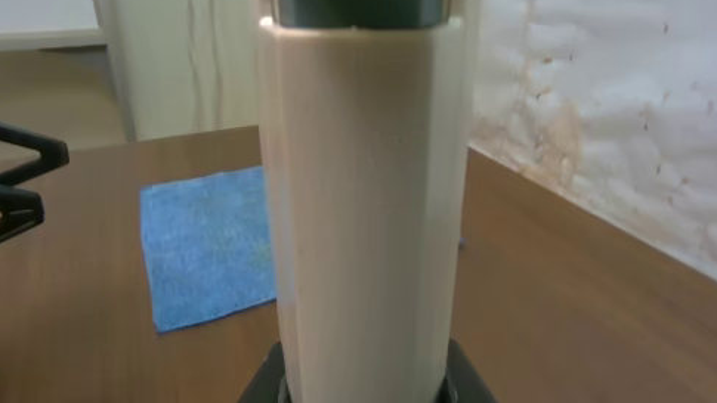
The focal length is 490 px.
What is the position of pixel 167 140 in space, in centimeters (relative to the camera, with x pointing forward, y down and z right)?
(80.2, -10.0, -31.5)

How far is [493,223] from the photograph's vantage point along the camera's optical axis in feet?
1.848

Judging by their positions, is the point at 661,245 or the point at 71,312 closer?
the point at 71,312

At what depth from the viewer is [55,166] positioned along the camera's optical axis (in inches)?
12.00

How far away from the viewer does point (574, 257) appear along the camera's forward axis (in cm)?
50.0

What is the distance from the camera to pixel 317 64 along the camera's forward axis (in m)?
0.049

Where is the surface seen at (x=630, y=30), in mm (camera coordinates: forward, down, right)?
(507, -182, 288)

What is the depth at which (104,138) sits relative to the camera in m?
1.431

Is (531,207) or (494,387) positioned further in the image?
(531,207)

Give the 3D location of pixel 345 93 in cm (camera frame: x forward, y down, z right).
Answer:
(5.0, -1.1, -0.1)

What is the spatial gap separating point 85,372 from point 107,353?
21mm

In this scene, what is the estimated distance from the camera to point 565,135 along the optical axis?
60.6cm

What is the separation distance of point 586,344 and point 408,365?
0.378m

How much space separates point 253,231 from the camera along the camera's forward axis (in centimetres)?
53.9

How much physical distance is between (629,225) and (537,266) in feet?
0.479

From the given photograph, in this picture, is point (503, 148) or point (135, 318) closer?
point (135, 318)

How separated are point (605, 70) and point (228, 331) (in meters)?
0.483

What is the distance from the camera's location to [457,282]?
462 millimetres

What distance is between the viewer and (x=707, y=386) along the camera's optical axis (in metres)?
0.349

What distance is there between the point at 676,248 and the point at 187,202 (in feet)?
1.819

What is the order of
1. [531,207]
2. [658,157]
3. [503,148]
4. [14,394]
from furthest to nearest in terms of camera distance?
1. [503,148]
2. [531,207]
3. [658,157]
4. [14,394]

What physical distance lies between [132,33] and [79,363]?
1.251 meters

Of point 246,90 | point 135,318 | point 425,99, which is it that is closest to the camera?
point 425,99
